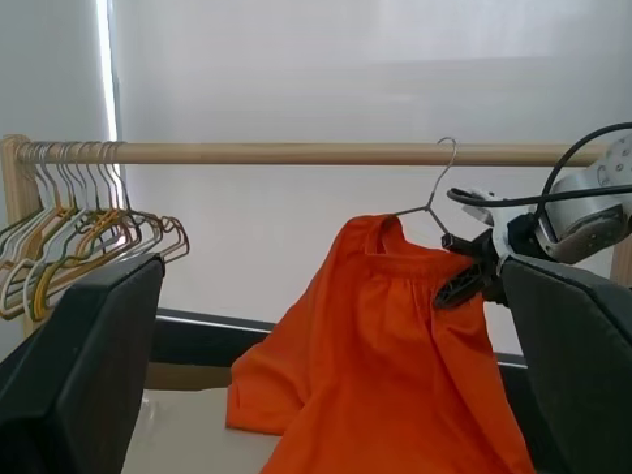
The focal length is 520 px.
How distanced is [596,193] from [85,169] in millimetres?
611

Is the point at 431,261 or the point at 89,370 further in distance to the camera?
the point at 431,261

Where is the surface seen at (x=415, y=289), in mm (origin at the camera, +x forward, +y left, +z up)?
(594, -112, -60)

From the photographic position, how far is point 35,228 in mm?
681

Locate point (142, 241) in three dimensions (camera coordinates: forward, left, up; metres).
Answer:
(0.791, 0.272, -0.007)

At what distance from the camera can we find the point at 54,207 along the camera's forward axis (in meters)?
0.71

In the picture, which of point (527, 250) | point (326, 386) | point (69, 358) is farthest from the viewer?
point (326, 386)

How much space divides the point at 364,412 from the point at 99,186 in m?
0.47

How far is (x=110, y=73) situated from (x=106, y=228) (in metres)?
0.62

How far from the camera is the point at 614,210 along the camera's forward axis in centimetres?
39.4

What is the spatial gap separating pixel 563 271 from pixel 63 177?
2.367 feet

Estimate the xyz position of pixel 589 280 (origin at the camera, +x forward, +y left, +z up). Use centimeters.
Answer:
(8.4, -4.4, -0.7)

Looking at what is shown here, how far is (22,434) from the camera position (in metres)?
0.06

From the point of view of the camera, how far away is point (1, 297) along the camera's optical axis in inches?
23.15

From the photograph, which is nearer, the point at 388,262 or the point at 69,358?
the point at 69,358

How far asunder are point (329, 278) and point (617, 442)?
0.56 meters

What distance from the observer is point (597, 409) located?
0.252 ft

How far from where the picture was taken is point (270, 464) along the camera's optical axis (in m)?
0.52

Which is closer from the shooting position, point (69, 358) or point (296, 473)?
point (69, 358)

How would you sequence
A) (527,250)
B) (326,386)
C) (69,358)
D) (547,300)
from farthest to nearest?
(326,386) → (527,250) → (547,300) → (69,358)

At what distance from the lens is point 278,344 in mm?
674

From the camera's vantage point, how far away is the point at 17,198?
2.252ft

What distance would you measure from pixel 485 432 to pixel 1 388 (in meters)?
0.53
